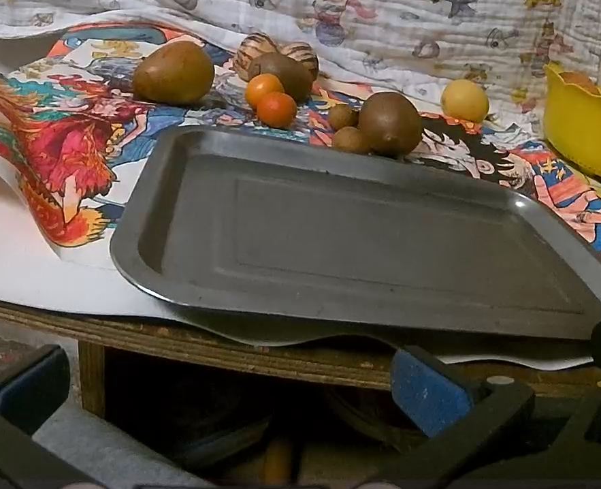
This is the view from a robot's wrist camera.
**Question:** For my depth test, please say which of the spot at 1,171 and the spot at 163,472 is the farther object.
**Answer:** spot at 163,472

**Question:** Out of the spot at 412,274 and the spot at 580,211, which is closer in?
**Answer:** spot at 412,274

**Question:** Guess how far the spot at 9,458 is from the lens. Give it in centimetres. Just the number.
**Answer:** 6

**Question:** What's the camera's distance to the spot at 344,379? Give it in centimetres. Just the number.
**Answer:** 21

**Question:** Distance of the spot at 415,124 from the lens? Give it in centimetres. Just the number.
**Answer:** 41

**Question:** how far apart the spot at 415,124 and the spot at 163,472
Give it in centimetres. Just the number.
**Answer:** 33

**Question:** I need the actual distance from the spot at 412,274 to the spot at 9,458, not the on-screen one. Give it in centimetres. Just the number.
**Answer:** 23

